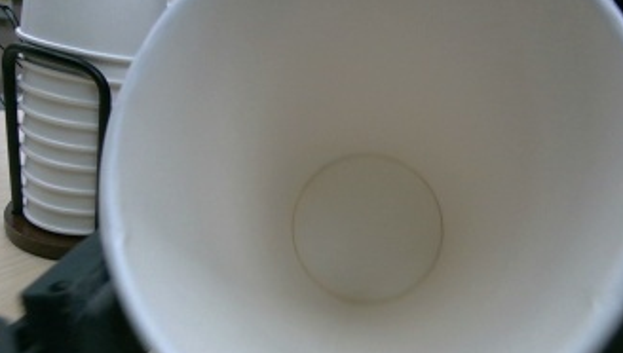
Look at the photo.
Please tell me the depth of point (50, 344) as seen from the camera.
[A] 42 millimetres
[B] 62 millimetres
[B]
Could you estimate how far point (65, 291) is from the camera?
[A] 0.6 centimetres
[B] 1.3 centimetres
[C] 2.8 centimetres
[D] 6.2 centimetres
[D]
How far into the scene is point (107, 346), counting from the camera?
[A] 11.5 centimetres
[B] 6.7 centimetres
[B]
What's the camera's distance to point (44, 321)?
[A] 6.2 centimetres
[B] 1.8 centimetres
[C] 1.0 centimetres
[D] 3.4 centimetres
[A]
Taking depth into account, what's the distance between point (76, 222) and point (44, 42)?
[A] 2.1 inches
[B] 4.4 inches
[B]
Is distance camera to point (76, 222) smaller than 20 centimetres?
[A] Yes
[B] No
[B]
